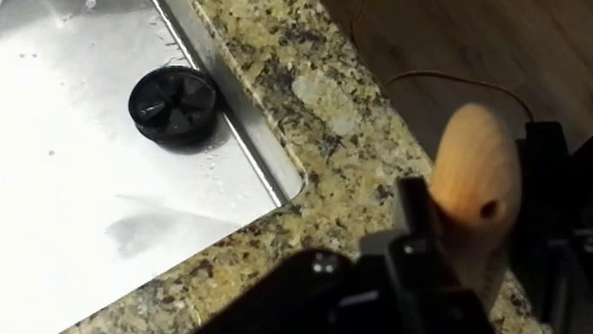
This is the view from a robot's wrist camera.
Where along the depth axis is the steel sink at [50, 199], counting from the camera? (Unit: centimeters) about 60.3cm
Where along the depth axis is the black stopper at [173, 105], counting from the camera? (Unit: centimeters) about 61.5cm
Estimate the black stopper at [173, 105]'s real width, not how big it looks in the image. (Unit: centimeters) about 8.9cm
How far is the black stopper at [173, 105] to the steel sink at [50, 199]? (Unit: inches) about 5.8in
